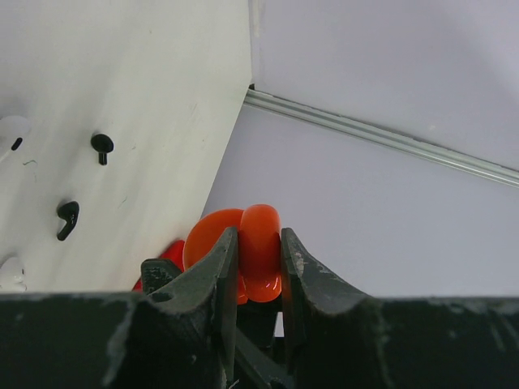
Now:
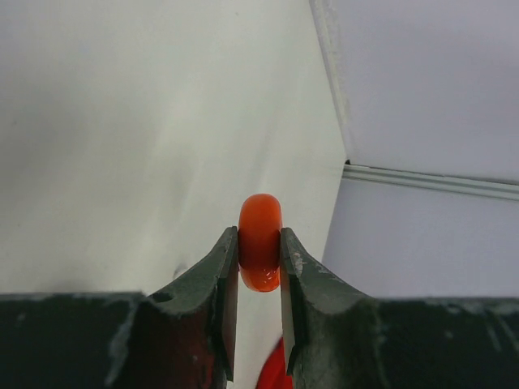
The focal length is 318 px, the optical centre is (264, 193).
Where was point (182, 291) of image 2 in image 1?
on the gripper
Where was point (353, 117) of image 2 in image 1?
[266, 30]
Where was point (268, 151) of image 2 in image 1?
[164, 14]
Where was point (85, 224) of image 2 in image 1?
out of view
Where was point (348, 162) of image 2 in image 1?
[252, 87]
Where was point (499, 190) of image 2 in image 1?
[382, 136]
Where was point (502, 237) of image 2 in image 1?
[377, 178]
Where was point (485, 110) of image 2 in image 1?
[391, 46]
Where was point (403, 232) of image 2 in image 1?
[295, 166]
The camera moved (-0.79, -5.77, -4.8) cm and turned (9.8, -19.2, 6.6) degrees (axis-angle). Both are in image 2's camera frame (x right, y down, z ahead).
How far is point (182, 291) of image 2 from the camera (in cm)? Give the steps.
In image 1: it moves with the camera, so can't triangulate
Depth by eye ~ 8.0 cm
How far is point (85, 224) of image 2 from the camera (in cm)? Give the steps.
In image 1: out of view, so can't triangulate
Depth by eye ~ 17.4 cm
